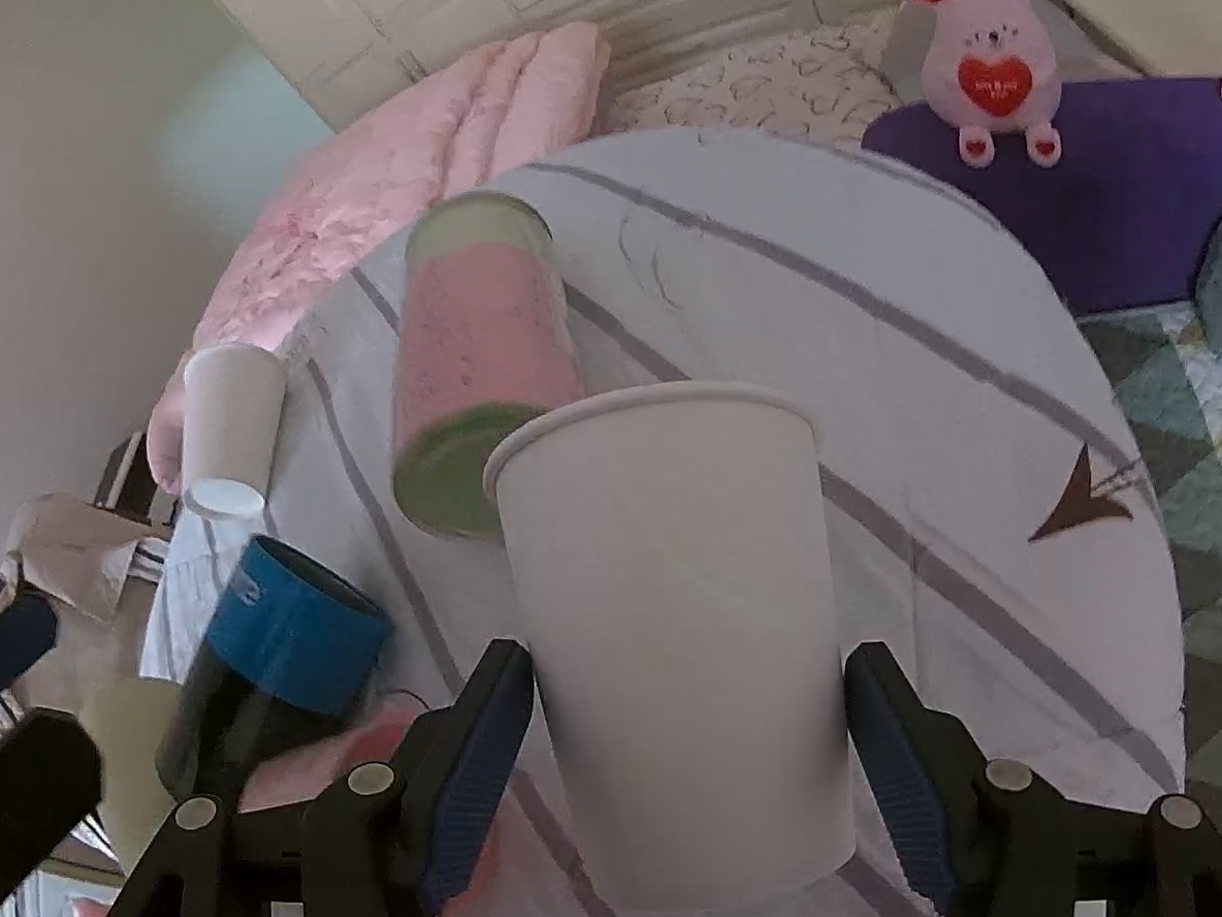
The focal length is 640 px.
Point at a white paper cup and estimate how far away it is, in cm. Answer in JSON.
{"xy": [665, 534], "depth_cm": 10.0}
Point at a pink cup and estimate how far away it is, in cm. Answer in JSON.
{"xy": [487, 356], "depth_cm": 17.6}
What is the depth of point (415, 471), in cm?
17.4
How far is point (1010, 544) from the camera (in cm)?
14.9
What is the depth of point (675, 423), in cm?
10.3
